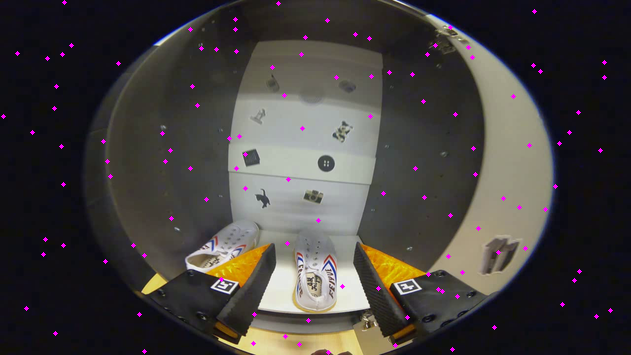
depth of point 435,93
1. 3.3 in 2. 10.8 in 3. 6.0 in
3

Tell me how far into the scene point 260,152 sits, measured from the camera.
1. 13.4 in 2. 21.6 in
1

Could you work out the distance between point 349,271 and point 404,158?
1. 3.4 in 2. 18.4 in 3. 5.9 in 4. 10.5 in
4

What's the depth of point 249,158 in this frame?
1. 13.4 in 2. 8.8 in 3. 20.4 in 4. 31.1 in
1

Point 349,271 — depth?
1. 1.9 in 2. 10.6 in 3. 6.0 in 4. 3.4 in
2

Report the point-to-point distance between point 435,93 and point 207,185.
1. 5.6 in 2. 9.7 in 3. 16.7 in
3

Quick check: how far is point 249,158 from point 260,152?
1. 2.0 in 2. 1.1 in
2

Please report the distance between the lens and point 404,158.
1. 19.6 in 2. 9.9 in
2

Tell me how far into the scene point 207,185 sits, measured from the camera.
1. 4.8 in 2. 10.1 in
2

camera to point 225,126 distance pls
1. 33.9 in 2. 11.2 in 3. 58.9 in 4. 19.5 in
2

